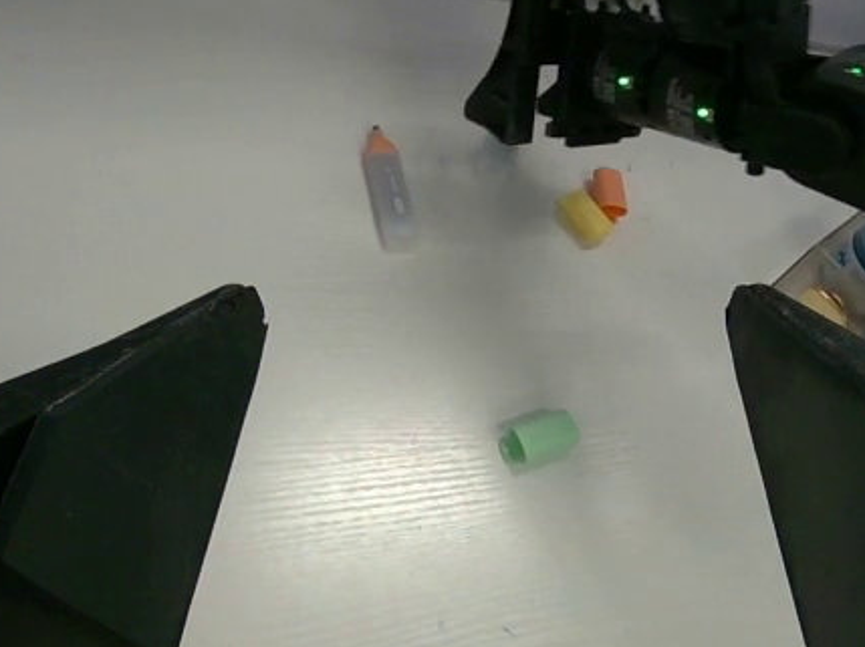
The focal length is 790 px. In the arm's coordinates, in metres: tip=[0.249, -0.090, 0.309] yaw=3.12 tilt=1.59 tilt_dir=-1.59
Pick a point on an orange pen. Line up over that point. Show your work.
Orange pen: pixel (392, 186)
Where the gripper would land: (288, 637)
Gap right in the picture ~ 0.017 m
Gap up in the picture ~ 0.271 m
Picture right, in the arm's axes = (cos(yaw), sin(yaw)) = (cos(3.12), sin(3.12)) = (-1.000, 0.022)
Picture up, in the arm's axes = (-sin(yaw), cos(yaw)) = (-0.022, -1.000)
Move = gap right * picture right + gap up * picture up = 0.017 * (-1.000, 0.022) + 0.271 * (-0.022, -1.000) = (-0.023, -0.271) m
Target = tip + move = (0.249, -0.090) + (-0.023, -0.271) = (0.226, -0.361) m
Length of the move = sqrt((-0.023)**2 + (-0.271)**2) = 0.272 m
Lined up before moving (within 0.02 m)? 0.272 >= 0.02, so no
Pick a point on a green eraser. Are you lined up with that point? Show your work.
Green eraser: pixel (537, 436)
Where the gripper would land: (288, 637)
Gap right in the picture ~ 0.121 m
Gap up in the picture ~ 0.112 m
Picture right, in the arm's axes = (cos(yaw), sin(yaw)) = (cos(3.12), sin(3.12)) = (-1.000, 0.022)
Picture up, in the arm's axes = (-sin(yaw), cos(yaw)) = (-0.022, -1.000)
Move = gap right * picture right + gap up * picture up = 0.121 * (-1.000, 0.022) + 0.112 * (-0.022, -1.000) = (-0.123, -0.109) m
Target = tip + move = (0.249, -0.090) + (-0.123, -0.109) = (0.126, -0.199) m
Length of the move = sqrt((-0.123)**2 + (-0.109)**2) = 0.164 m
Lined up (within 0.02 m)? 0.164 >= 0.02, so no
